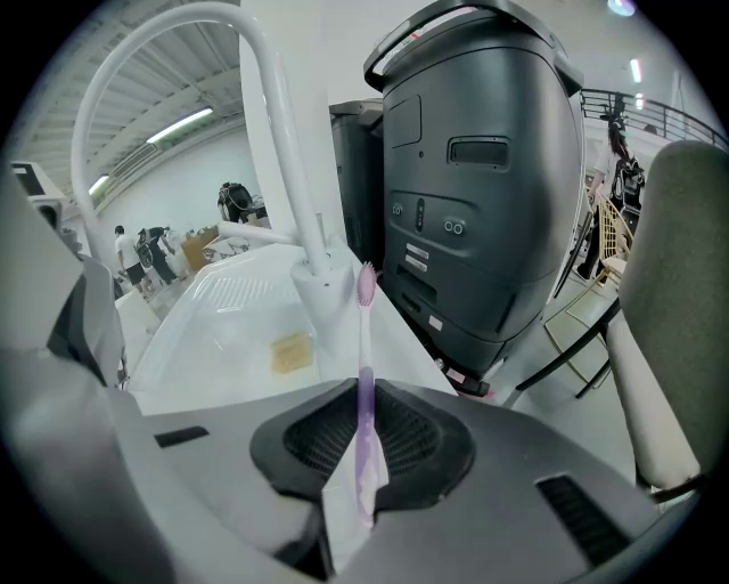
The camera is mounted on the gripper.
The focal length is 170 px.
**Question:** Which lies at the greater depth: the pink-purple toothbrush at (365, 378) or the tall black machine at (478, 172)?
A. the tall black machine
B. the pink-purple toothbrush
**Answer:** A

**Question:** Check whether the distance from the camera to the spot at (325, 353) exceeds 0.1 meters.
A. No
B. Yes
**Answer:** B

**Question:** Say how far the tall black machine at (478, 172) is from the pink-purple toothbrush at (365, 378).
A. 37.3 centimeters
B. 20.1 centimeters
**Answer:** A

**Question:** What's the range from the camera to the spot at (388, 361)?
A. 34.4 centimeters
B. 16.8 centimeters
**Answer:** B

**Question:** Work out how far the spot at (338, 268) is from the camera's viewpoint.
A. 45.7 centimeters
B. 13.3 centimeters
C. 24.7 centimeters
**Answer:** B

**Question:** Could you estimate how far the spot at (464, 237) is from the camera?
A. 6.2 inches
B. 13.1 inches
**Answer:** B

